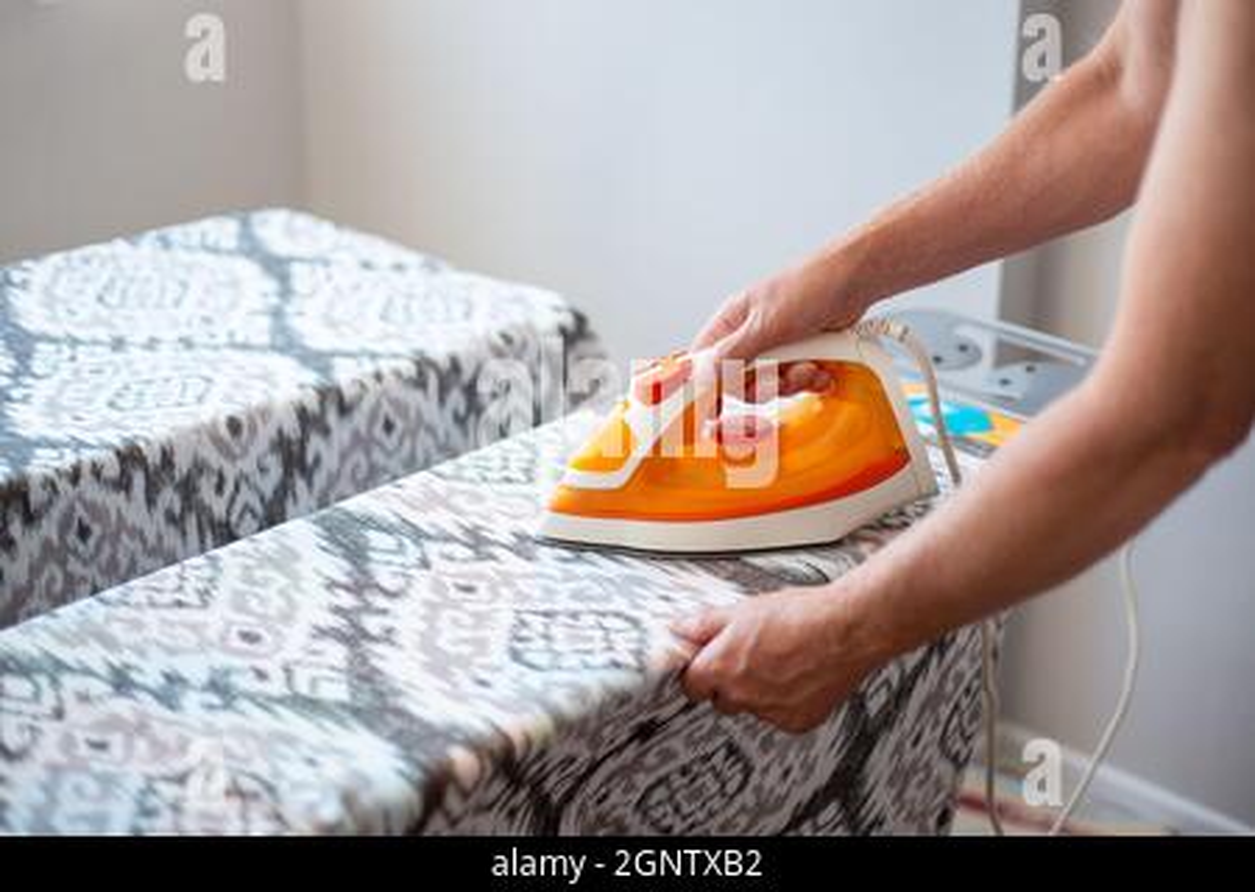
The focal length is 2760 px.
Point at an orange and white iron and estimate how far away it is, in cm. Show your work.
Pixel: (746, 458)
Edge pixels: (550, 500), (913, 422)
Span in pixels = sqrt((913 - 550)^2 + (500 - 422)^2) = 371 px
Actual span: about 25.0 cm
Distance = focal length * actual span / span in pixels = 2760 * 25.0 / 371 = 186.0 cm
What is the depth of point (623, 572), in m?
1.830
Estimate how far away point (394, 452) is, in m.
2.197
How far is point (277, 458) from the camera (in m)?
2.102
